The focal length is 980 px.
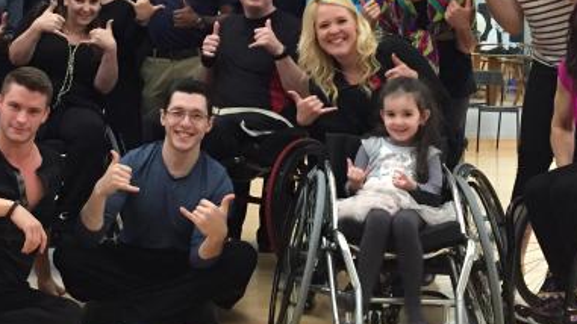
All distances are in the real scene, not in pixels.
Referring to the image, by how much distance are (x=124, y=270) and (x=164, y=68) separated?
1.02 m

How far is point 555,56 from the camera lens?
3.57m

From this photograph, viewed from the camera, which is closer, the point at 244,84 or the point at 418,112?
the point at 418,112

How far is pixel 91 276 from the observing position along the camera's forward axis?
10.4 feet

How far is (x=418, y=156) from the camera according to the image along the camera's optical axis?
10.0 feet

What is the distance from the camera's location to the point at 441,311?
12.6 feet

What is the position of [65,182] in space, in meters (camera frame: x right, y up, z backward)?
(-0.82, -0.08, -3.54)

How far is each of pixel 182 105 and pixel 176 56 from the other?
920mm

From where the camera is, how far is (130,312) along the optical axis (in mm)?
3192

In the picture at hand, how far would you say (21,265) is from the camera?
9.44 feet

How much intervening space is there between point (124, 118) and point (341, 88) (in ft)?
3.28

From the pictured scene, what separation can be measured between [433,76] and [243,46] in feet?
2.33

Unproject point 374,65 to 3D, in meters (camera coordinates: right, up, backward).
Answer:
(0.30, 0.34, -3.45)

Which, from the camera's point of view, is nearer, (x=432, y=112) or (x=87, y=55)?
(x=432, y=112)

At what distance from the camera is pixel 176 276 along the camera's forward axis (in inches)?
128

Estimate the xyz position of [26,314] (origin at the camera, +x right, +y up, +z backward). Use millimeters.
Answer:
(-773, -453, -2854)

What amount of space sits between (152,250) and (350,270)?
2.58ft

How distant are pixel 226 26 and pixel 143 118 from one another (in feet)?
1.71

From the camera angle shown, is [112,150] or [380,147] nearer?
[380,147]

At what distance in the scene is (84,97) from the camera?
3762mm

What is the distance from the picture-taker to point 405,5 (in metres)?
3.64
